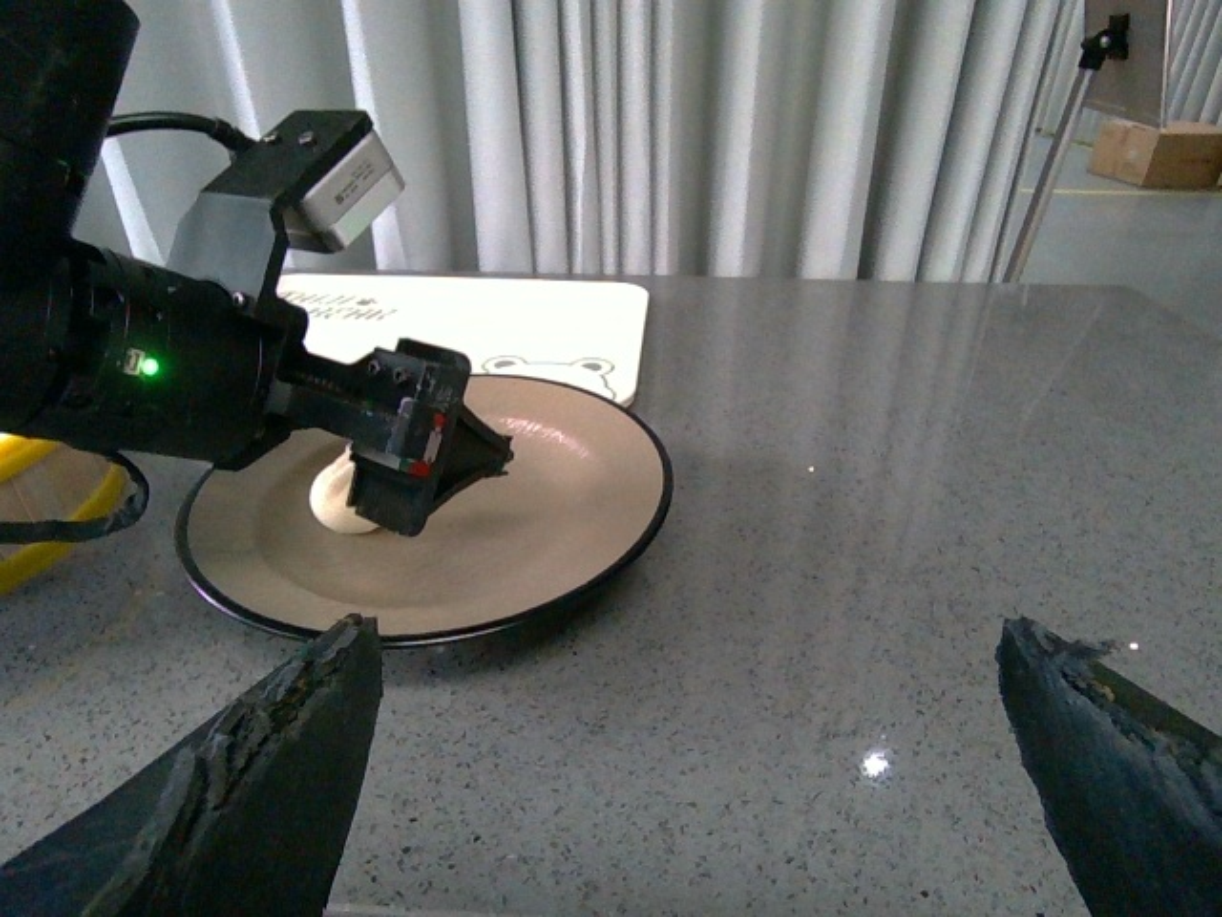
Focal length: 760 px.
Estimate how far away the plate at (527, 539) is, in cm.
32.9
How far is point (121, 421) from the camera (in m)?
0.223
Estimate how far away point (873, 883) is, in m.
0.236
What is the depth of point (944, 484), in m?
0.440
